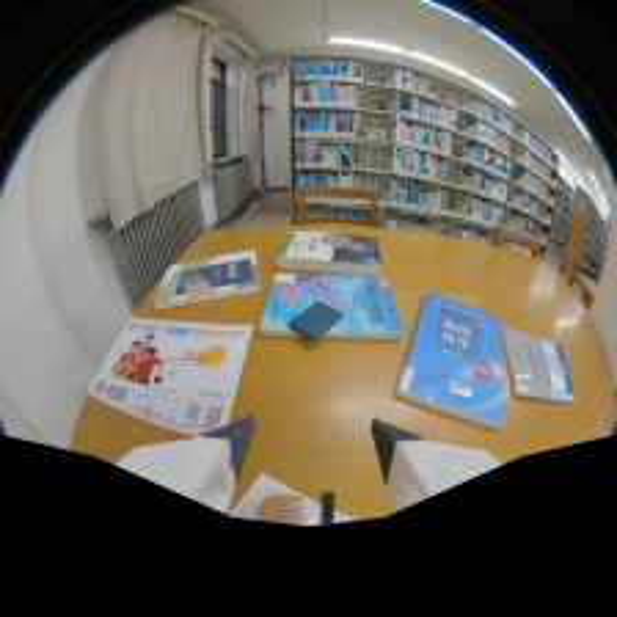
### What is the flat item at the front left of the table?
It is a white printed poster or flyer showing people in red shirts.

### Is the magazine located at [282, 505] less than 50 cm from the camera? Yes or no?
Yes.

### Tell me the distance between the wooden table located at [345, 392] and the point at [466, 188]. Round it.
262 cm.

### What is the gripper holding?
Nothing

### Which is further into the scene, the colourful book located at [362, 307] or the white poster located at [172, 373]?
The colourful book.

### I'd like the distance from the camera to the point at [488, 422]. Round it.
25 cm.

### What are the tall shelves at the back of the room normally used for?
Storing books

